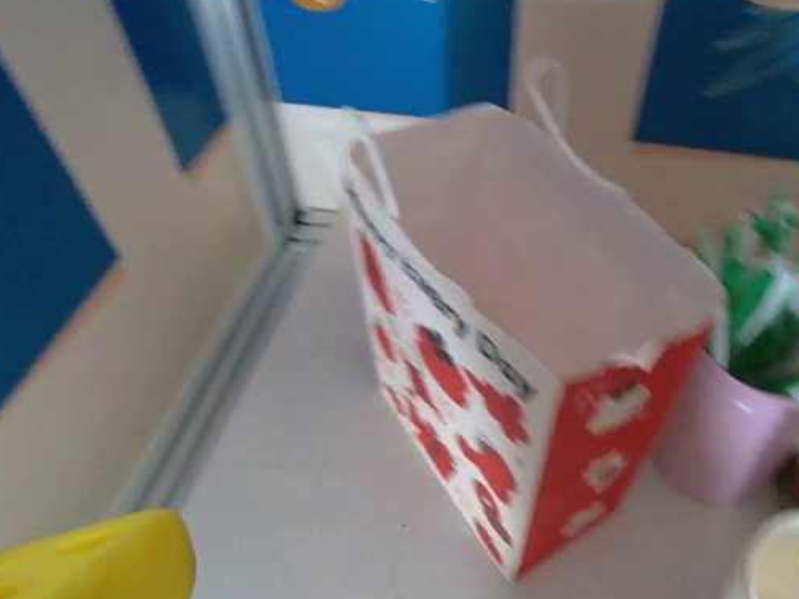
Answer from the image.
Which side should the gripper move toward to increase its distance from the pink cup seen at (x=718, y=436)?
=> left
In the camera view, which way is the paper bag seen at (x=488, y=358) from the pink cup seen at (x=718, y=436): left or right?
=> left
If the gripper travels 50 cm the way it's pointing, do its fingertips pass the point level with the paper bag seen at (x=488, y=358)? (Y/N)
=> Y
